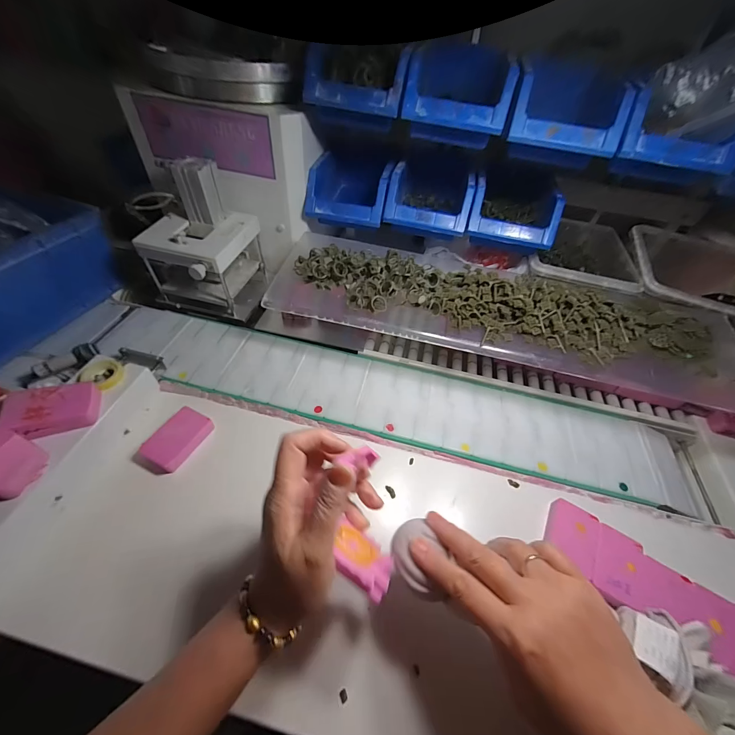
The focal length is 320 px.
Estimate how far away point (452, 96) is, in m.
0.397
